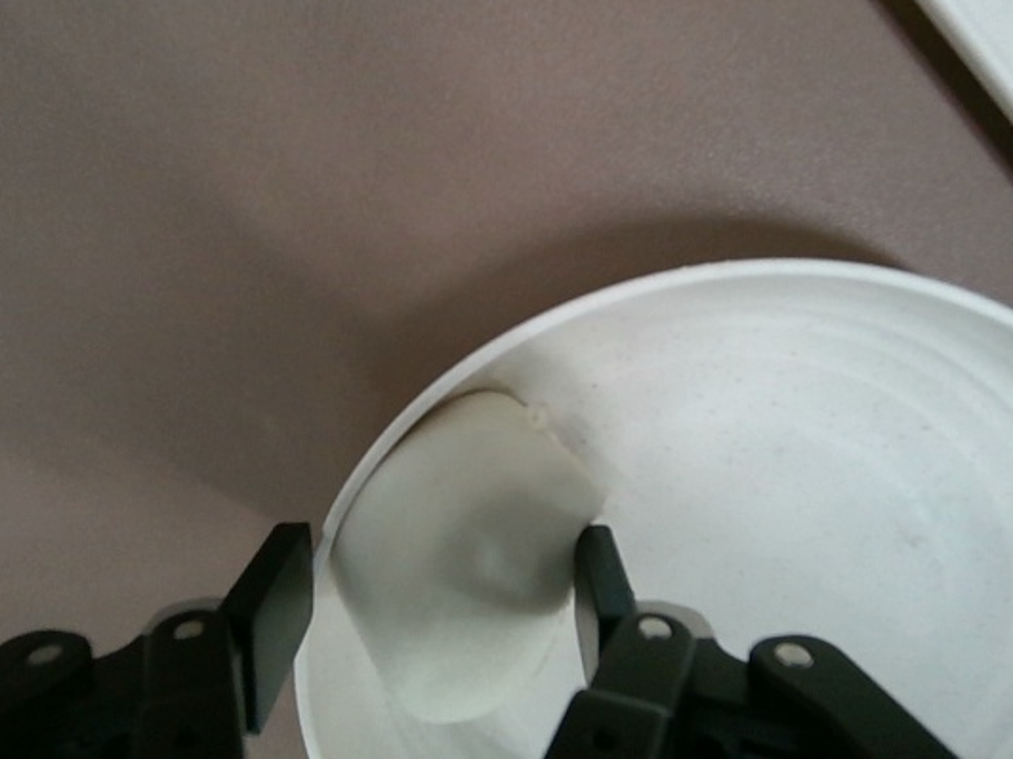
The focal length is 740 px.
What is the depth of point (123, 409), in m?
0.17
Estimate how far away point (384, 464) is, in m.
0.15
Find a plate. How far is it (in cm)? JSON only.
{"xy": [865, 473], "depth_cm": 16.6}
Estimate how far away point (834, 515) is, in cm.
16.9
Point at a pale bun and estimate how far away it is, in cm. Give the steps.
Location: (462, 552)
Edge pixels: (365, 645), (583, 462)
Apparent size = sqrt((583 - 365)^2 + (645 - 462)^2) = 285 px
Physical size: about 5.6 cm
Depth = focal length * physical size / apparent size = 740 * 5.6 / 285 = 14.5 cm
